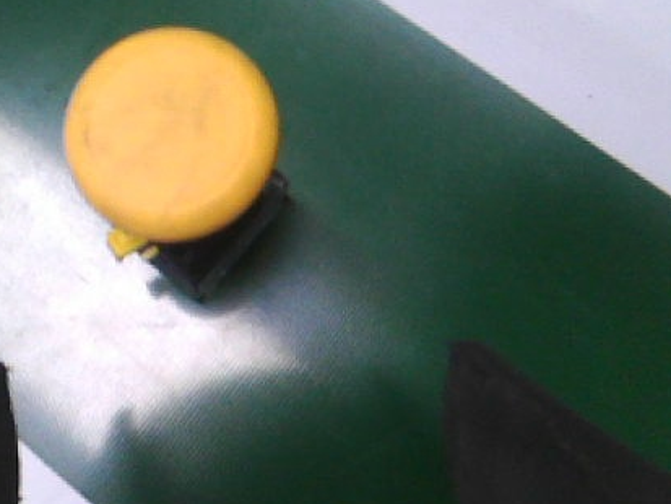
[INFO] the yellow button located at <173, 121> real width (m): 0.036
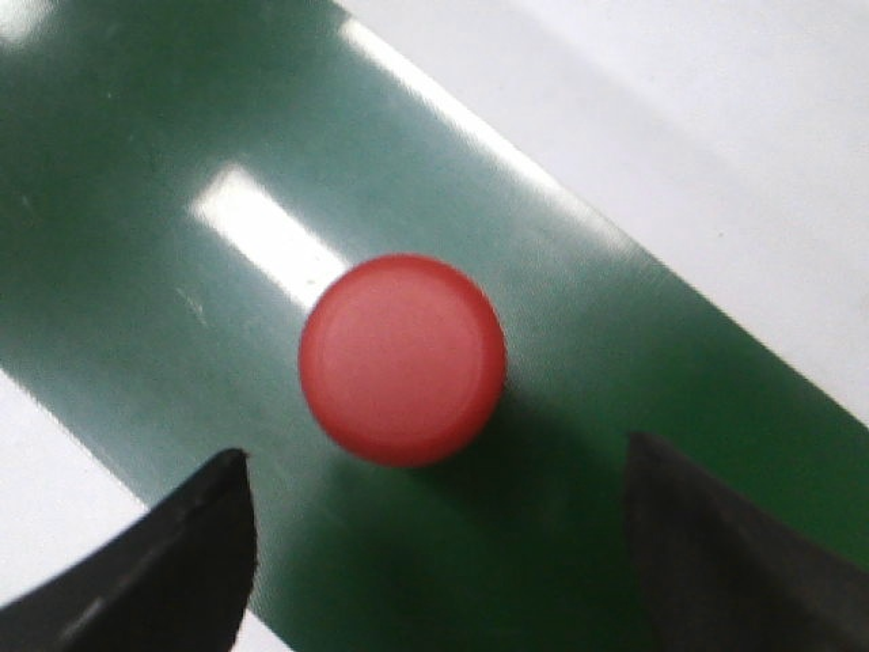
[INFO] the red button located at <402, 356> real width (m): 0.036
